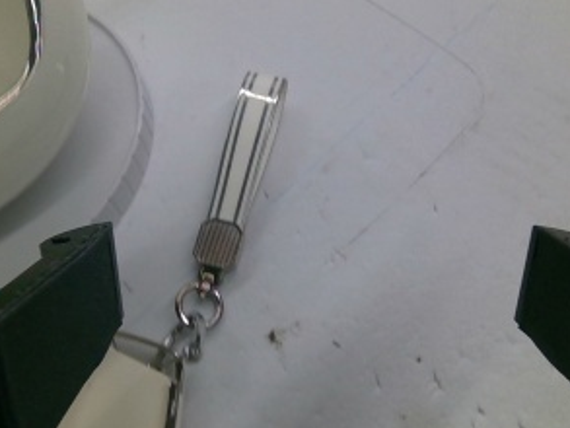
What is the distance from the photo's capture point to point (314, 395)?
0.469 ft

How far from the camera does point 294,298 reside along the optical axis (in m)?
0.16

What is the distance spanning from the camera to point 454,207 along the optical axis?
17.9 centimetres

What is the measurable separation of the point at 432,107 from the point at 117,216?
15.1 centimetres

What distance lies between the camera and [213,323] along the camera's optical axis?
152mm

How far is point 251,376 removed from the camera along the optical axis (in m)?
0.14

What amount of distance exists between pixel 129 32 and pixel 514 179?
201 mm

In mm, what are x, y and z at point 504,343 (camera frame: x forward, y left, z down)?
(154, -80, 47)

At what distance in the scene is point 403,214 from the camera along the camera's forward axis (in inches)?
6.94

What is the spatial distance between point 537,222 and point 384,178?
0.07 meters

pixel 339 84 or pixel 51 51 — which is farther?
pixel 339 84

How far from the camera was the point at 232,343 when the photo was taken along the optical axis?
15.0 cm

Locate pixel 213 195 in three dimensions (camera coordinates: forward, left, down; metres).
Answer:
(0.166, 0.028, -0.007)

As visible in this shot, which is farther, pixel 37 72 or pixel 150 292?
pixel 150 292

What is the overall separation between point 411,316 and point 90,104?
0.514ft

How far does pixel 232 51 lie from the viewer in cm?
21.4

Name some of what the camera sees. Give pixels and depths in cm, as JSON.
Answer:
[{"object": "white striped strap", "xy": [249, 150], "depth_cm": 17.0}]
